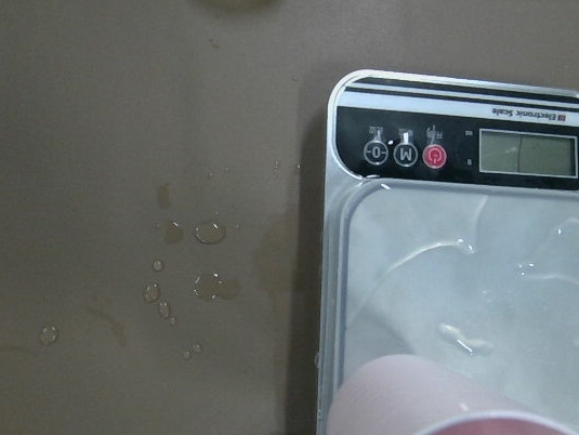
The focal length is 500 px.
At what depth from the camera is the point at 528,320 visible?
0.735 ft

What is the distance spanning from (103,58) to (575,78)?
248 mm

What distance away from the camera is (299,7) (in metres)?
0.25

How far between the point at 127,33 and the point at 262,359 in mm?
167

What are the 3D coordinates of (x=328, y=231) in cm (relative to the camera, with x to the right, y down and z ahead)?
(1.7, 0.6, 22.3)

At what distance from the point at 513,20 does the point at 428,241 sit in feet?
0.47

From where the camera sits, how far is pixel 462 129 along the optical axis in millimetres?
241

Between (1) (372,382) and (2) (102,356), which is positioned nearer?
(1) (372,382)

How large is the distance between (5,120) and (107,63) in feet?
0.17

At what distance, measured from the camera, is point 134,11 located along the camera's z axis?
9.38 inches

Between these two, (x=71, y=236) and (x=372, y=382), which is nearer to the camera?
(x=372, y=382)

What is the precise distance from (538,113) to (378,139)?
8.6 centimetres

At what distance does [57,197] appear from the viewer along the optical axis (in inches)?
9.01

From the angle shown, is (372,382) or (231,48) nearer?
(372,382)

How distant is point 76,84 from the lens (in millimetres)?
232

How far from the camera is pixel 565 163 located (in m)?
0.25

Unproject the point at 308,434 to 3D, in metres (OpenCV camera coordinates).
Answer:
(0.009, 0.105, 0.242)

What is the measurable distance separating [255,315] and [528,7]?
0.22 metres

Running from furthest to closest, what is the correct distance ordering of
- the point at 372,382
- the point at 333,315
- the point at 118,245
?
the point at 118,245 > the point at 333,315 > the point at 372,382

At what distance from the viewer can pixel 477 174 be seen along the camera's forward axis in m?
0.24

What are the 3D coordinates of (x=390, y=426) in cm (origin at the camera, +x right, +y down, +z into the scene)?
(3.0, 6.2, 14.9)

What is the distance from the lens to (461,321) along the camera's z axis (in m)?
0.22

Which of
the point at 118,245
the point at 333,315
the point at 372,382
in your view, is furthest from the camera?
the point at 118,245
